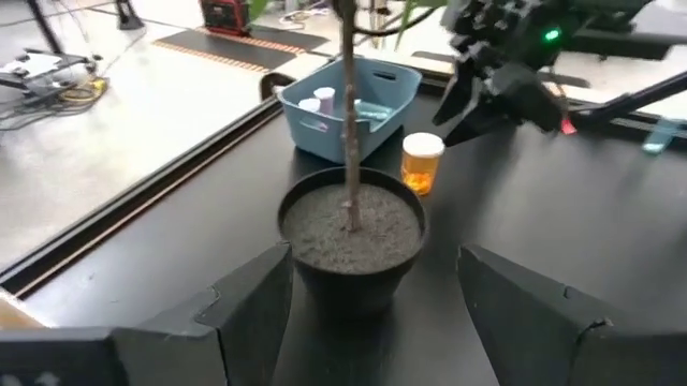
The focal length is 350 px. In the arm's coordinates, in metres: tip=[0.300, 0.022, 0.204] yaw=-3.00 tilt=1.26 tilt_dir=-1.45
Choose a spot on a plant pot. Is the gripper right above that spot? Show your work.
Plant pot: pixel (352, 232)
Going straight down, the gripper lands: below the image
Gap right in the image ≈ 0.002 m
Gap up in the image ≈ 0.131 m
Image right, in the arm's axes = (cos(yaw), sin(yaw)) = (cos(-3.00), sin(-3.00)) = (-0.990, -0.141)
Image up, in the arm's axes = (-sin(yaw), cos(yaw)) = (0.141, -0.990)
Move = gap right × image right + gap up × image up = 0.002 × (-0.990, -0.141) + 0.131 × (0.141, -0.990) = (0.016, -0.130) m
Target = tip + move = (0.300, 0.022) + (0.016, -0.130) = (0.316, -0.108) m
Length of the move = √(0.016² + (-0.130)²) = 0.131 m
Lined up (within 0.02 m)? 0.131 ≥ 0.02, so no
